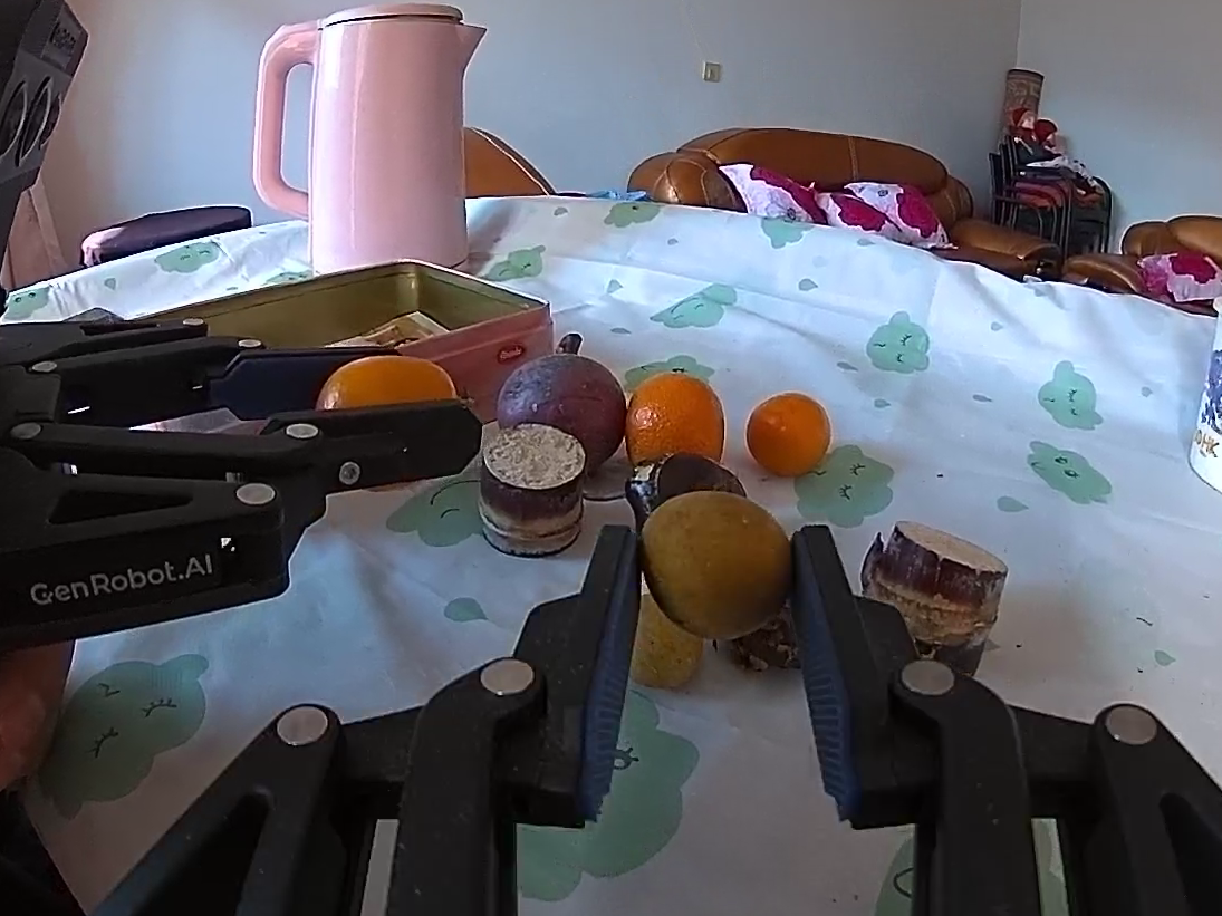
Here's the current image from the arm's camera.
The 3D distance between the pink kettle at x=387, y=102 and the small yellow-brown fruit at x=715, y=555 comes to 47.7 cm.
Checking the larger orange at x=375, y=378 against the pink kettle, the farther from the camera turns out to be the pink kettle.
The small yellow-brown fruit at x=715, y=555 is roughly 2.4 cm across.
